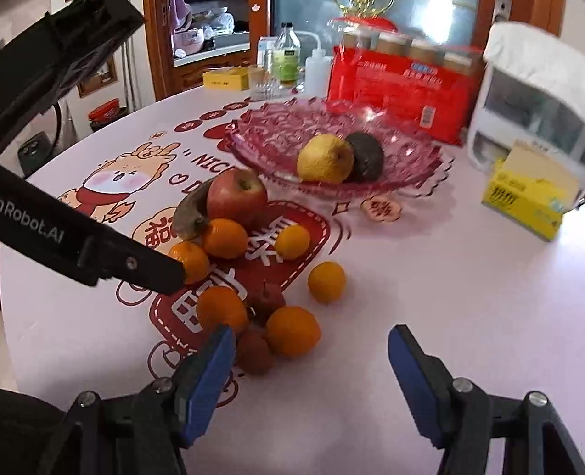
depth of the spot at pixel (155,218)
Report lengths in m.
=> 0.327 metres.
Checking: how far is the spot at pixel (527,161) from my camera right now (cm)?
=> It's roughly 30.7 centimetres from the lens.
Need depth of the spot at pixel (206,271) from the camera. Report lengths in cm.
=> Estimated at 25.2 centimetres.
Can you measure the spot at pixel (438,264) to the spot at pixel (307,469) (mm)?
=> Approximately 235 millimetres.
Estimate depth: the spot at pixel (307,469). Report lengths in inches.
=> Maybe 5.7 inches.
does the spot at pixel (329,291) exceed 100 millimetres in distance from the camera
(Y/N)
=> Y
